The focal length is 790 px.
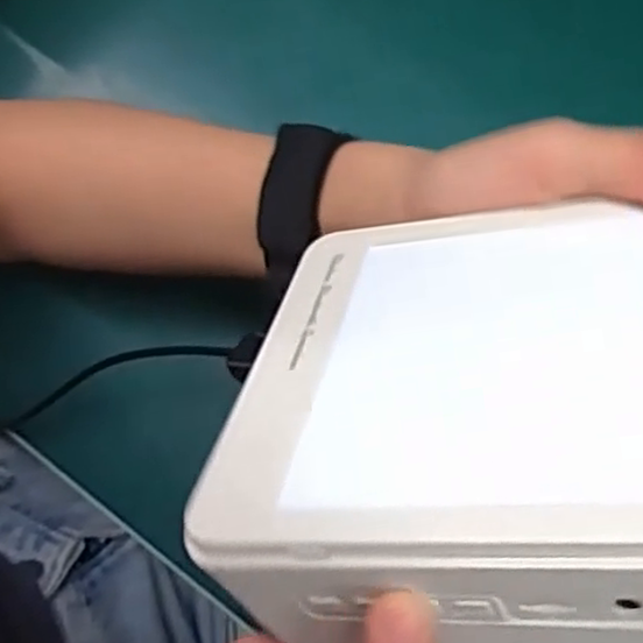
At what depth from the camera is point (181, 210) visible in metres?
0.321

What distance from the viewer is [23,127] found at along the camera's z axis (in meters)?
0.348

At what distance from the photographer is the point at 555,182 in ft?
0.689

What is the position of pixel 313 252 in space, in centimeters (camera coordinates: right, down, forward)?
(-0.1, -2.2, 24.3)

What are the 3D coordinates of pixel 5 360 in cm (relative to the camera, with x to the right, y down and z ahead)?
(-14.9, 1.4, 43.1)

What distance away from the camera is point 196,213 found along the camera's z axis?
31.8 centimetres

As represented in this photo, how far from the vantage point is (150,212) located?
0.328 m

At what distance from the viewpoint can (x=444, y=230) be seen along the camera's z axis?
0.228 meters

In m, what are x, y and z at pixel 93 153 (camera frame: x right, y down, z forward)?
(-0.089, -0.071, 0.337)

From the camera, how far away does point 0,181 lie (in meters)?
0.346

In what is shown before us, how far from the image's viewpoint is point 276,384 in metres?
0.210

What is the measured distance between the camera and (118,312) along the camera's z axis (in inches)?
17.18
